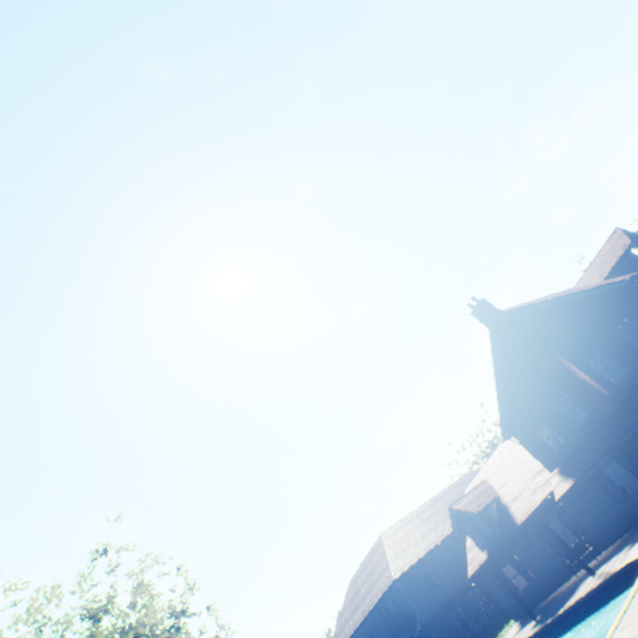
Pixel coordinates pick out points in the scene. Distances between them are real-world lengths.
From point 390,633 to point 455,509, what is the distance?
52.7ft

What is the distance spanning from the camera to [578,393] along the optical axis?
802 inches

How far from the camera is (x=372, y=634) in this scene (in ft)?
132

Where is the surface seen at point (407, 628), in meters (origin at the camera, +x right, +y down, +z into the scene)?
(6.90, 23.30, 33.29)

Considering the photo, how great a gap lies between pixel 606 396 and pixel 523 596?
46.4 ft

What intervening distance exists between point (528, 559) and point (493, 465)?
672 cm

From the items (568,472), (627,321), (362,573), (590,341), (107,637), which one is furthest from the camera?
(362,573)

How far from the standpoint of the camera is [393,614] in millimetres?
35389

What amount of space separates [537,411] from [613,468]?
4.19m

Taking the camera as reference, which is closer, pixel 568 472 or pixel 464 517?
pixel 568 472

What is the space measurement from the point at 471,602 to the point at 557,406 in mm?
21109

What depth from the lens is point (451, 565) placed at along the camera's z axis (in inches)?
1438

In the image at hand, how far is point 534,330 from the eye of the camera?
72.7 ft

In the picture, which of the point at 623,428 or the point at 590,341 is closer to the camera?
the point at 623,428

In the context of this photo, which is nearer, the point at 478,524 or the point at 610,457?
the point at 610,457

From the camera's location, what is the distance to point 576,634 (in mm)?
17860

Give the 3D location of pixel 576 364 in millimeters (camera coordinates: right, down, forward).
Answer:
(12588, 2161, 20748)

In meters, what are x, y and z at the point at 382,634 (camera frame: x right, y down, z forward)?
(5.54, 26.29, 37.06)

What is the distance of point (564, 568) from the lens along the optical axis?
75.7ft

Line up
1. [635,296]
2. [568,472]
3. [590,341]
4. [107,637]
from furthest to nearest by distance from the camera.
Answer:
1. [107,637]
2. [568,472]
3. [590,341]
4. [635,296]

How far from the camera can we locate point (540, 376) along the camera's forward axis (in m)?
22.3

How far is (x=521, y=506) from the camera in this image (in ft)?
81.7

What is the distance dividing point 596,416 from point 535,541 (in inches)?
344
